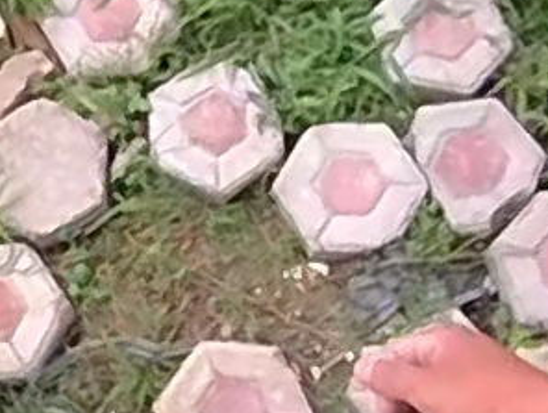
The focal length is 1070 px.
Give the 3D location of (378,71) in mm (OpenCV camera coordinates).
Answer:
(156, -203, 1622)

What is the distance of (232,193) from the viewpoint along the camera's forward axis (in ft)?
5.20

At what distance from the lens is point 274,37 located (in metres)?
1.63

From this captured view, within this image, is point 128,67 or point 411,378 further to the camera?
point 128,67

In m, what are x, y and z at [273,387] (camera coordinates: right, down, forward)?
(-0.002, 0.245, 1.443)

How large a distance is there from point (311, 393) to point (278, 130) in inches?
15.28

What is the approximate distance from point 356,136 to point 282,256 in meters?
0.21

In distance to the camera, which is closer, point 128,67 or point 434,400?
point 434,400

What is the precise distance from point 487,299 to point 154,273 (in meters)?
0.48

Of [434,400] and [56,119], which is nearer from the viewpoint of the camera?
[434,400]

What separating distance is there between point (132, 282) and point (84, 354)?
0.13 metres

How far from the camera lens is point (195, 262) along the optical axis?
5.137 feet

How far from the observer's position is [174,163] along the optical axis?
157.8 centimetres

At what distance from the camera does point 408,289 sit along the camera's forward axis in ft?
5.04

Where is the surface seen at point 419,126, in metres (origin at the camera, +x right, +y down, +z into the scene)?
(0.212, -0.116, 1.586)

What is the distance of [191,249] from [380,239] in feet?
0.90

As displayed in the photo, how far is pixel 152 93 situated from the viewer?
1.59 m

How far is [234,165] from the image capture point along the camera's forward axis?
62.33 inches

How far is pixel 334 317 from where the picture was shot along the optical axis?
5.093ft

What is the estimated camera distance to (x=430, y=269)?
5.061ft

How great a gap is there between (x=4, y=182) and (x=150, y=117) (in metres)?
0.24
